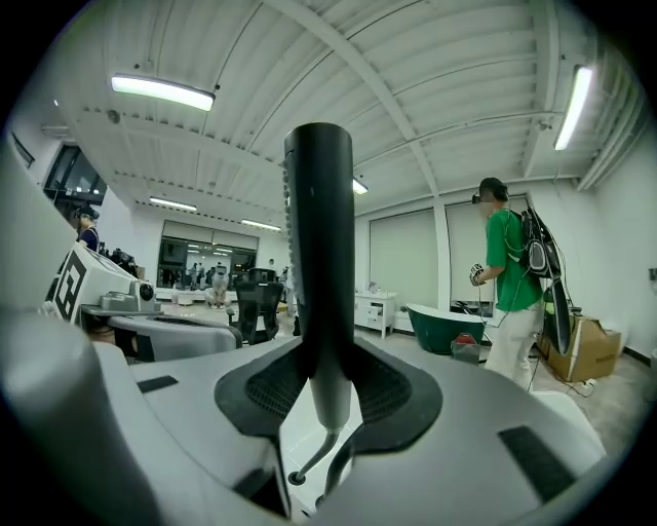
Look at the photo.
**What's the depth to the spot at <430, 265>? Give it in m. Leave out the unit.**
2.729

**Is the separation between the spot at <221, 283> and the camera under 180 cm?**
nope

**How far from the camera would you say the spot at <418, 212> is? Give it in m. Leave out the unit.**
2.986

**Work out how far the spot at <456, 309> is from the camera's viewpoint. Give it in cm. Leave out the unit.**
228.8

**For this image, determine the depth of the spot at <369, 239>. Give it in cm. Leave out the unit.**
373.4

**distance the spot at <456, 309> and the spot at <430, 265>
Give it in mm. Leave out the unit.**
961

